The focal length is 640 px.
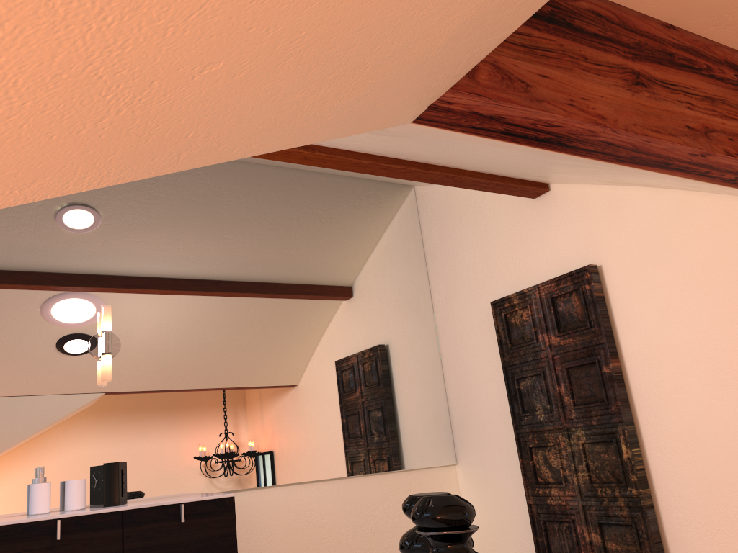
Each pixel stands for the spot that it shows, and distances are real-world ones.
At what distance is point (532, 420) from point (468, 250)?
101cm

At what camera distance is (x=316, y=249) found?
3450 millimetres

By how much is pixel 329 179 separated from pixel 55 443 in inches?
77.2

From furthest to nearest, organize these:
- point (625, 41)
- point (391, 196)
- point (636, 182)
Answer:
point (391, 196) > point (636, 182) > point (625, 41)

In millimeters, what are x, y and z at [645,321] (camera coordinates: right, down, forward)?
(1077, 76, 2489)

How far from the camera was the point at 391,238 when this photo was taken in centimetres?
373

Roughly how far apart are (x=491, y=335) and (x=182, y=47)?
293 cm

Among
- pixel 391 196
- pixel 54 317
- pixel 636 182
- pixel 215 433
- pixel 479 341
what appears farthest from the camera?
pixel 391 196

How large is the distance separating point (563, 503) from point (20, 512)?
86.8 inches

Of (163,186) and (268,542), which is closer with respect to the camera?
(268,542)

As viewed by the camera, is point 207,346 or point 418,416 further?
point 418,416

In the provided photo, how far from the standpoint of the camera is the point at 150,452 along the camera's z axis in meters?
2.75

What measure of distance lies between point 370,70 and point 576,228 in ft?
7.35

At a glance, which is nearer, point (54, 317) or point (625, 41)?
point (625, 41)

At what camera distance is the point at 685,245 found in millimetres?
2355

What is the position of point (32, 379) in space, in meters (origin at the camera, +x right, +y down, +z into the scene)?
(-1.37, 0.32, 2.60)

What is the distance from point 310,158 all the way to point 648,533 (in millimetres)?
1901

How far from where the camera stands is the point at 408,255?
12.3ft

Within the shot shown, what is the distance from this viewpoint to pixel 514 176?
2.81 m

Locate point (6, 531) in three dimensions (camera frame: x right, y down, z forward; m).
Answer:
(-1.20, 0.76, 2.12)

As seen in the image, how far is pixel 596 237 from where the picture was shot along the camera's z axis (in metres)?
2.71

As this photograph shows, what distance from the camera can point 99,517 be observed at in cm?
227

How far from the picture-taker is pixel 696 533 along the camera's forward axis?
2303 mm
